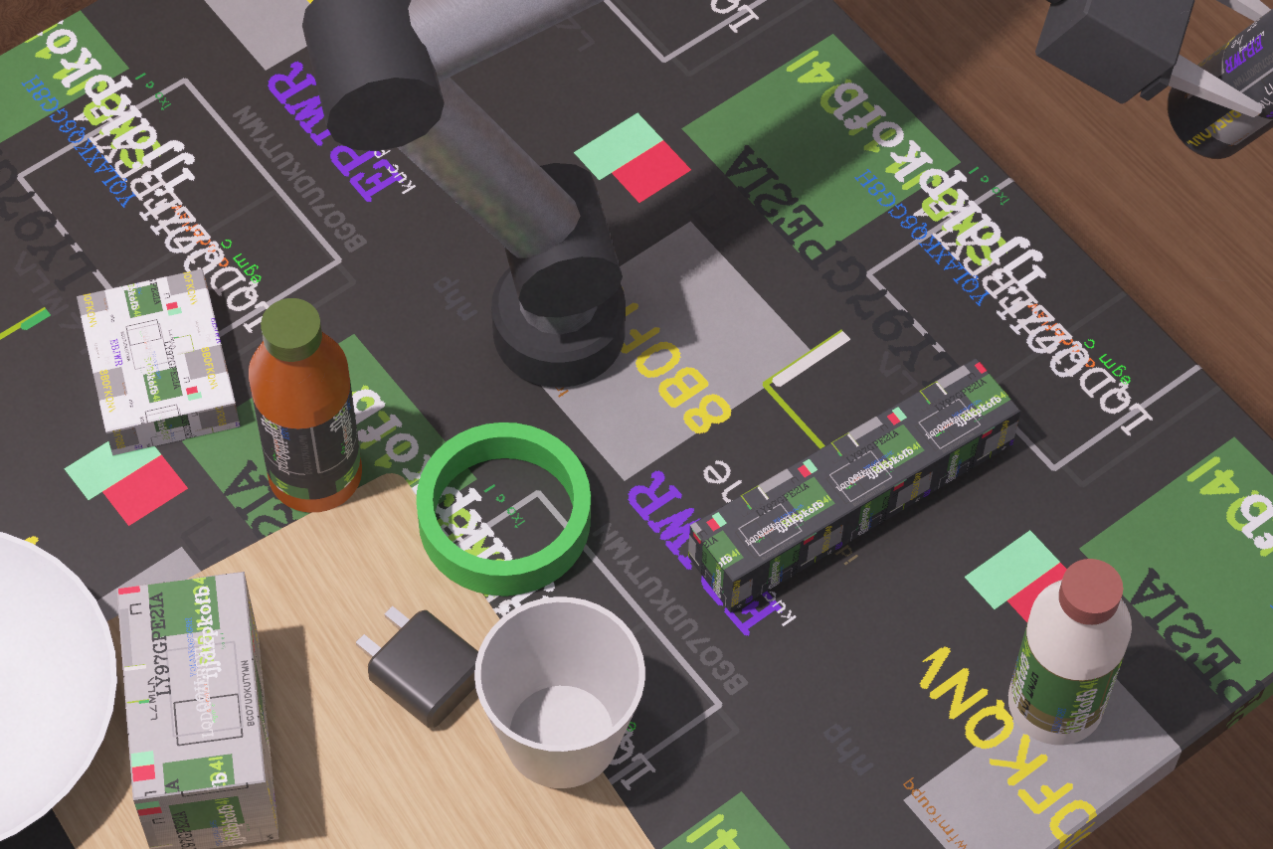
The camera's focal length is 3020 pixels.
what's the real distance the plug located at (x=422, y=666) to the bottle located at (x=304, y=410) Approx. 0.15 meters.
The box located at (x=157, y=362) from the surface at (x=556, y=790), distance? Approx. 0.33 meters.
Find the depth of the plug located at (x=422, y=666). Approx. 1.57 meters.
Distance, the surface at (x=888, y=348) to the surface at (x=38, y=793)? Approx. 0.53 meters.
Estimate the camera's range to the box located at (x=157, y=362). Approx. 1.66 meters.
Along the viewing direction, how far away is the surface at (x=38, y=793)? Approx. 1.54 meters.
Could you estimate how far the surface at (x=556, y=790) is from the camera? Approx. 1.57 meters.
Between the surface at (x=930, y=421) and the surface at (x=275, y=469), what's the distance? Approx. 0.35 meters.
